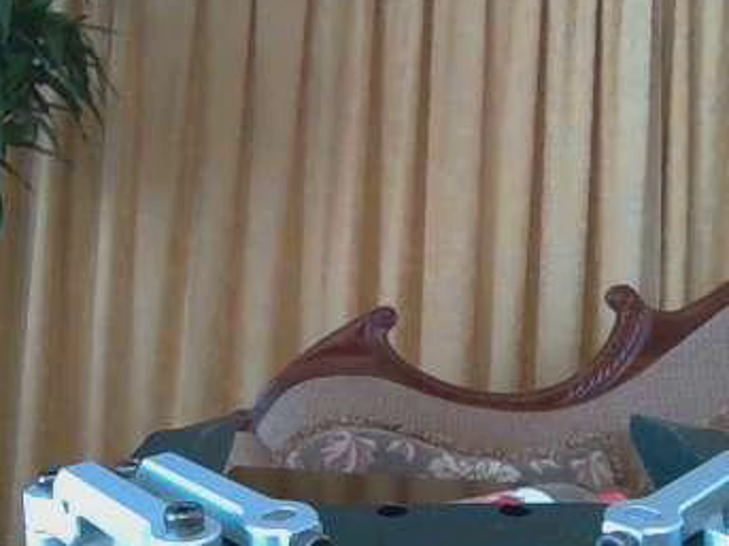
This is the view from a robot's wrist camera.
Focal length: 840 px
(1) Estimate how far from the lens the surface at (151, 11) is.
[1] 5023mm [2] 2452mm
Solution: 2
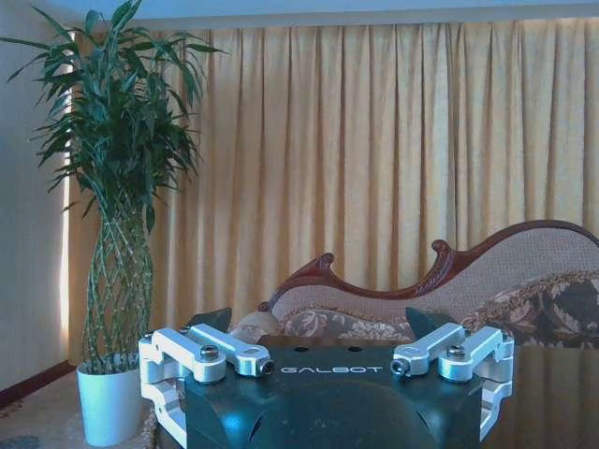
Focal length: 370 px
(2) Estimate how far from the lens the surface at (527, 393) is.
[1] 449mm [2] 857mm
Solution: 1
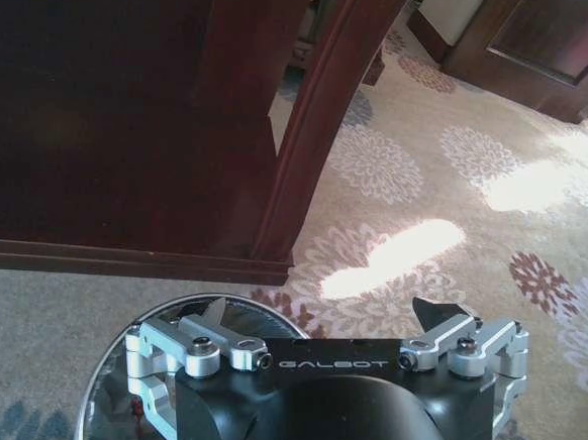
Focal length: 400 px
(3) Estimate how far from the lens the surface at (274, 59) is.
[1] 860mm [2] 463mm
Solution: 1
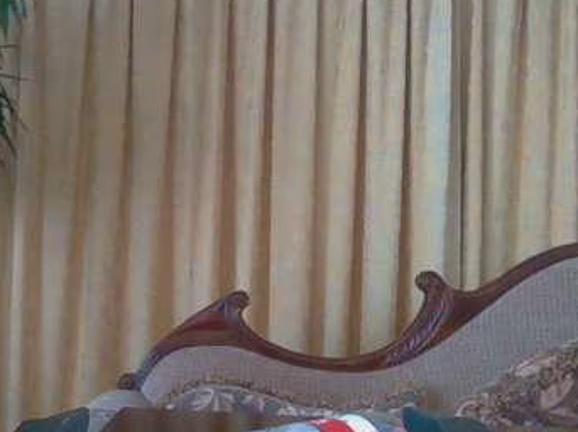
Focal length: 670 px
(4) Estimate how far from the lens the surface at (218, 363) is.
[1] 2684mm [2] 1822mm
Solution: 2
